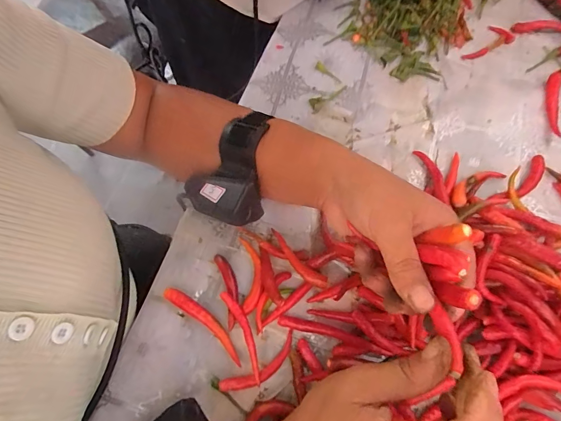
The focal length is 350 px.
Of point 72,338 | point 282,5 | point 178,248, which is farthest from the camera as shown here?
point 282,5

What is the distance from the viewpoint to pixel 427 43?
41.3cm

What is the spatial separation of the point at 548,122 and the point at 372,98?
185 millimetres

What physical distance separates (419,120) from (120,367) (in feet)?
1.230

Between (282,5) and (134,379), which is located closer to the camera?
(134,379)

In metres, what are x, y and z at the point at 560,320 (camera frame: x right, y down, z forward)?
(0.212, 0.083, 0.270)

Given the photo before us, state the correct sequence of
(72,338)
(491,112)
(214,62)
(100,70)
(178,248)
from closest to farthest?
(72,338) → (100,70) → (178,248) → (491,112) → (214,62)

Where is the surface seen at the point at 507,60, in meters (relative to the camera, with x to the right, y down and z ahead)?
(0.263, -0.173, 0.411)

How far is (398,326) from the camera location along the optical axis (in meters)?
0.290

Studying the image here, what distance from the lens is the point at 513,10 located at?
0.431 metres

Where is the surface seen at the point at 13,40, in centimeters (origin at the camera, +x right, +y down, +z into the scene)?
(-16.4, -10.5, 21.9)

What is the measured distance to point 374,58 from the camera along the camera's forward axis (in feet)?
1.349

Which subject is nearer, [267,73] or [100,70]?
[100,70]

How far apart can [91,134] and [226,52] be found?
0.954 ft

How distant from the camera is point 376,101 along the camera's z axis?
1.275 feet

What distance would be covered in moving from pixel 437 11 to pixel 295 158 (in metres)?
0.306

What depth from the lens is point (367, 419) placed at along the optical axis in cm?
18.9

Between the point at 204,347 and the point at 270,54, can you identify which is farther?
the point at 270,54

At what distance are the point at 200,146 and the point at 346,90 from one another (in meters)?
0.178

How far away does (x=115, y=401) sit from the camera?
285mm

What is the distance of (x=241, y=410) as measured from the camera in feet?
0.930

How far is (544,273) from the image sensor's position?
0.893 feet

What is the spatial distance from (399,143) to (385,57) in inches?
4.46
